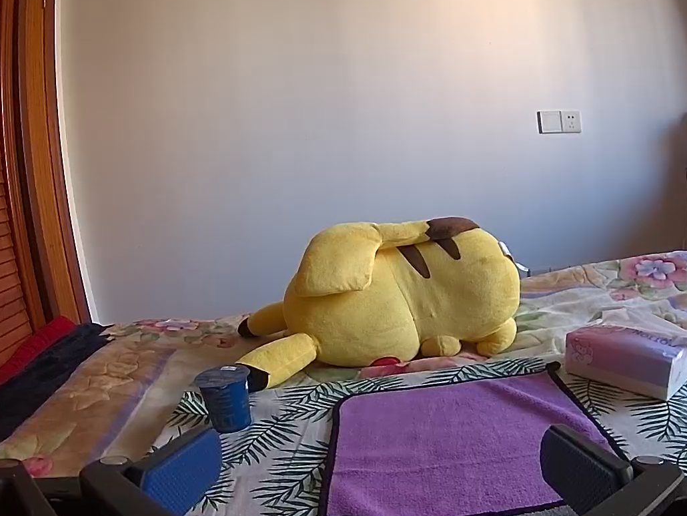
Sliding the tissue pack straight sideways out of the frame, which way is the shorter trip, right or left? -> right
Does moving the yellow plush toy rightward, as the camera sees it, eat into the gap between it and the tissue pack? -> yes
To describe the yellow plush toy compared to the dark blue cup in real life, which word is accurate, smaller or bigger? -> bigger
If a flashlight at the yellow plush toy were aimed straight at the dark blue cup, which way across the photo would its beam point, right or left? -> left
Turning the picture 90 degrees clockwise into portrait, which half would hold the purple towel near (447, 446), the bottom or top? -> bottom
